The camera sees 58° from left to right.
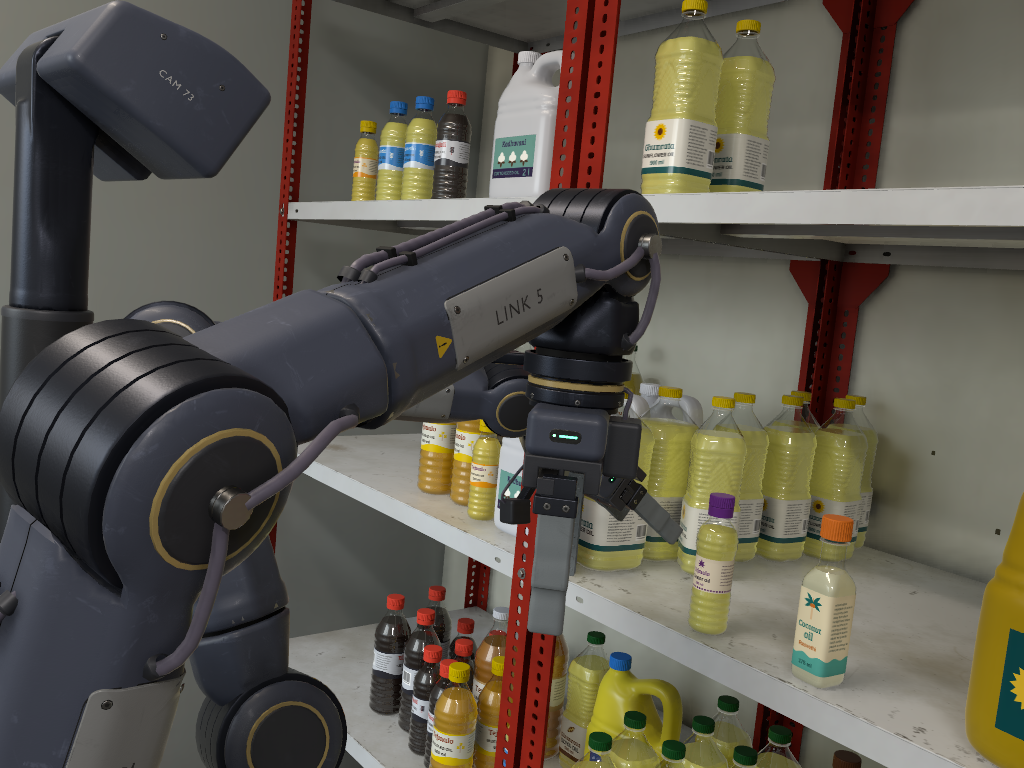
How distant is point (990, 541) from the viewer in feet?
4.533

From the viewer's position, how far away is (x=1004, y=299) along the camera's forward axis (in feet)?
4.488

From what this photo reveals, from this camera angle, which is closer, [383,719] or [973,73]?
[973,73]

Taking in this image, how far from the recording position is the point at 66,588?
1.130 ft

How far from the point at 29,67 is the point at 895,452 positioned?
1343 mm

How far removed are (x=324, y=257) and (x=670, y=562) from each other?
121.9 cm

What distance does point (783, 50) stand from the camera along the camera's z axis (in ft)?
5.497

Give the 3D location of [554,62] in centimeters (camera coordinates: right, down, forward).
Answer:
(6.2, -46.7, 135.3)

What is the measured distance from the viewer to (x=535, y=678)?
4.119 feet

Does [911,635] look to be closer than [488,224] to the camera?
No

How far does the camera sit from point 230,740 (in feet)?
2.464

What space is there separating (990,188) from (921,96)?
781 mm

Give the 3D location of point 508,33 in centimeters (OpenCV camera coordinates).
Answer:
(-0.8, -81.6, 217.1)

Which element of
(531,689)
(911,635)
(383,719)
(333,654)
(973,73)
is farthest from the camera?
(333,654)

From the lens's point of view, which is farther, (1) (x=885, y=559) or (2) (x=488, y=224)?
(1) (x=885, y=559)

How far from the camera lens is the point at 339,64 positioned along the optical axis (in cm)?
214.5

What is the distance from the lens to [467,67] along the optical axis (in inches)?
92.67

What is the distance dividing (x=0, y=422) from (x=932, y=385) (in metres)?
1.387

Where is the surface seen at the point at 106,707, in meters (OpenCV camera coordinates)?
(-0.154, 0.123, 0.355)

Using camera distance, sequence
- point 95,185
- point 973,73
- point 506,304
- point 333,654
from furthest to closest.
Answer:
point 333,654
point 95,185
point 973,73
point 506,304

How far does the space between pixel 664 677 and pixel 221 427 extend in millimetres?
1703

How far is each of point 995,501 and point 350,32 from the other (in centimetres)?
165.7

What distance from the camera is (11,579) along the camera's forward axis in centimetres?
35.4
